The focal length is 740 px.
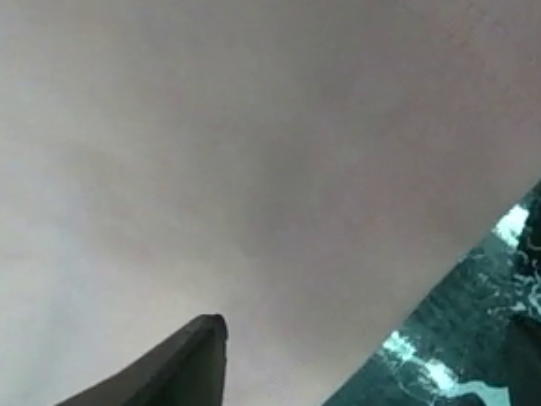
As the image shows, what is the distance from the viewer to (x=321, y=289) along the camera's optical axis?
16.5cm

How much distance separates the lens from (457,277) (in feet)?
0.512

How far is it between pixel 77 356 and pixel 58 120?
7.5 centimetres

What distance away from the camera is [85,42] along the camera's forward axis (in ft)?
0.486

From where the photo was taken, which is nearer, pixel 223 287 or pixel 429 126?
pixel 429 126

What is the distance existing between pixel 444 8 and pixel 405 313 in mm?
72

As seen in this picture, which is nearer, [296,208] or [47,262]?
[296,208]

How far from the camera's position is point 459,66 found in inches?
5.00

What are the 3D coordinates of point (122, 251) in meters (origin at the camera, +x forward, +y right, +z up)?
(0.175, -0.034, -0.011)

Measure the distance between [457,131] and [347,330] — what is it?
59 millimetres

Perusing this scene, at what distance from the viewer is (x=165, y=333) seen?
0.187 meters

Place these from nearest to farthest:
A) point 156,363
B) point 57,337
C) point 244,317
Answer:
1. point 156,363
2. point 244,317
3. point 57,337

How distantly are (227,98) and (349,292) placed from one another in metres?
0.051

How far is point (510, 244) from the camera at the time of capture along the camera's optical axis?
0.482ft

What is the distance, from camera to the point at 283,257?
0.163m

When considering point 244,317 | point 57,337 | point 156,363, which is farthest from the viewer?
point 57,337

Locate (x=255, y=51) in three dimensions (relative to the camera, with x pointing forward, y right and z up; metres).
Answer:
(0.137, -0.002, 0.028)

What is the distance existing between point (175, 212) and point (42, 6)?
48 millimetres

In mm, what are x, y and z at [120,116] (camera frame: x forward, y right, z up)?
(154, -30, 17)

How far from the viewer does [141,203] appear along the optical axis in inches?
6.49

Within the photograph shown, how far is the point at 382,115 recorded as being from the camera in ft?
0.450

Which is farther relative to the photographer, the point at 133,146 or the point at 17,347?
the point at 17,347

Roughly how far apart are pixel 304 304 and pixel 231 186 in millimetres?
34
